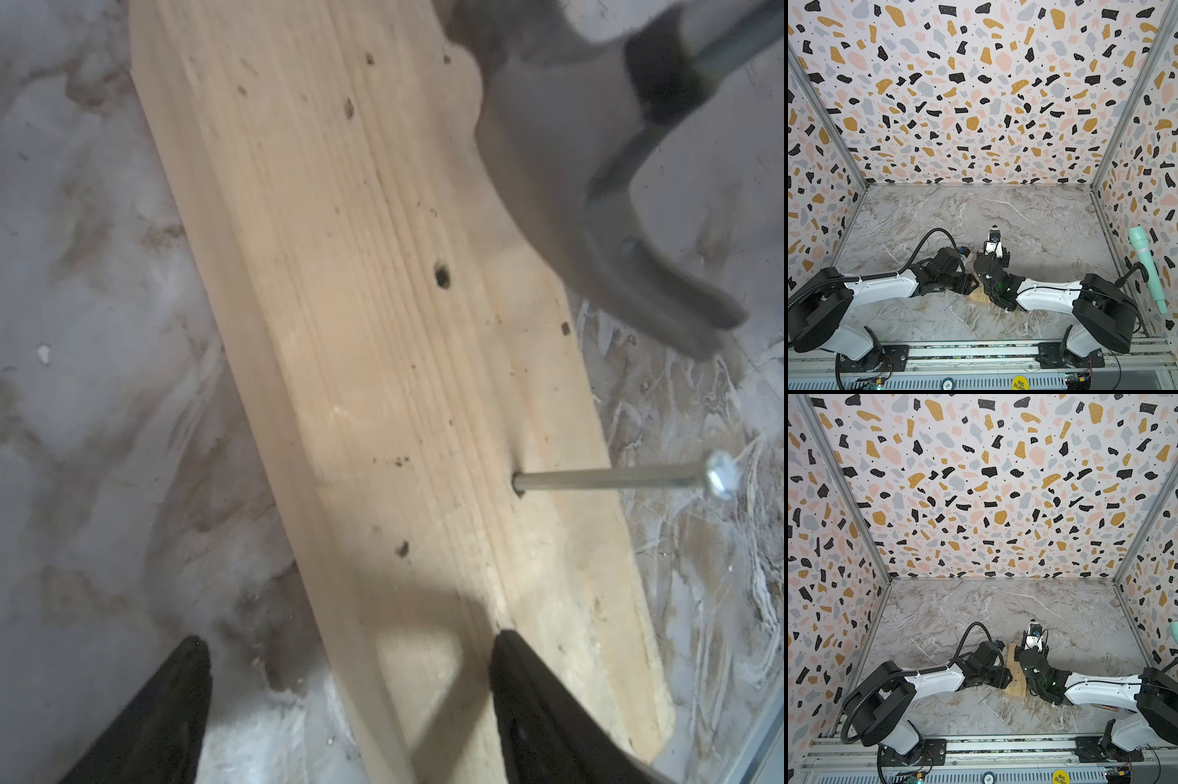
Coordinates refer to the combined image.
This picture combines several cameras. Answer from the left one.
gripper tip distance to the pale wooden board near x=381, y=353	0.06 m.
